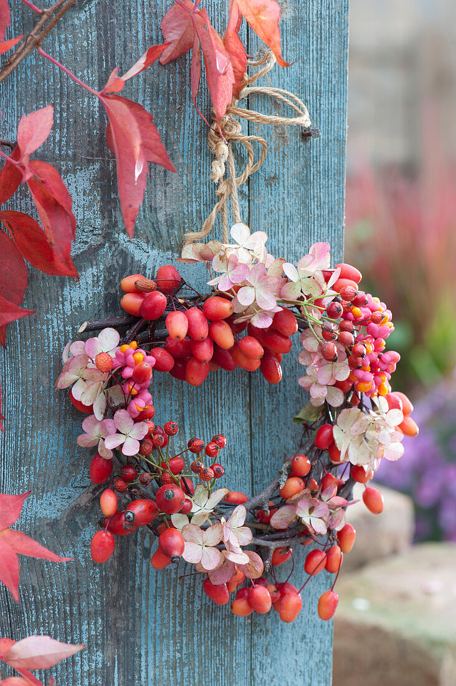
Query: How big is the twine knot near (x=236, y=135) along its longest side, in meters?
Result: 0.121 m
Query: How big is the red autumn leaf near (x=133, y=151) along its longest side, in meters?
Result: 0.070 m
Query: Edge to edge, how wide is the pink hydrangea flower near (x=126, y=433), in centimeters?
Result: 2.5 cm
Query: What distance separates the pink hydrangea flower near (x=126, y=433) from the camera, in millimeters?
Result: 518 mm
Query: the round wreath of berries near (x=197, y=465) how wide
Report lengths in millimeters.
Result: 213 mm
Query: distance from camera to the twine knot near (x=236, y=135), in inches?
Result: 22.1 in
